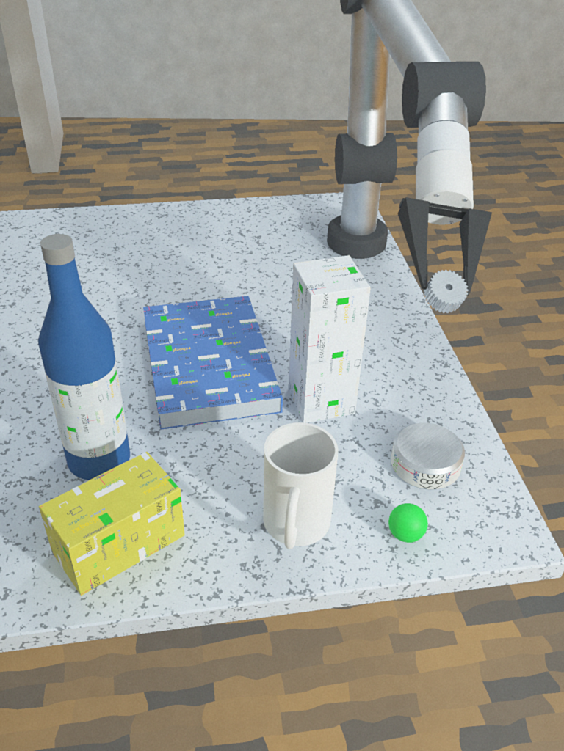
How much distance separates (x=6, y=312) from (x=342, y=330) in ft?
1.807

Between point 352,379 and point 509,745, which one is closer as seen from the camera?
point 352,379

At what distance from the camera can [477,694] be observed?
1497 millimetres

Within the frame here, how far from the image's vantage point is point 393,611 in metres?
1.634

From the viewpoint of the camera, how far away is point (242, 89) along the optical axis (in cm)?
357.7

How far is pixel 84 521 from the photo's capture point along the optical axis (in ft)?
2.431

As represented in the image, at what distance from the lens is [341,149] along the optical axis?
117.2 cm

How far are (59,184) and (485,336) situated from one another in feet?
6.067

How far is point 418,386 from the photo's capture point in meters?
1.027

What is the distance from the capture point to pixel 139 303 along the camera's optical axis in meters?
1.159

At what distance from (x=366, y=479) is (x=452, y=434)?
0.119 m

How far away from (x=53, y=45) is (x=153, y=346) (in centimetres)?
292.5

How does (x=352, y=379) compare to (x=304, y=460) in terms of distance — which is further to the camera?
(x=352, y=379)

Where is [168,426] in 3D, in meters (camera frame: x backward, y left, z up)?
(-0.955, 0.144, -0.065)

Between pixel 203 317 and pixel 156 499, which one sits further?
pixel 203 317

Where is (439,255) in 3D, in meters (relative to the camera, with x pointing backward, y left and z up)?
(-2.754, -0.578, 0.441)

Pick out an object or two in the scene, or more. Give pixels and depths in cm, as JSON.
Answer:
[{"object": "can", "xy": [427, 455], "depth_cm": 88.1}]

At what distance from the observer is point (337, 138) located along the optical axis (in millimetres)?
1204
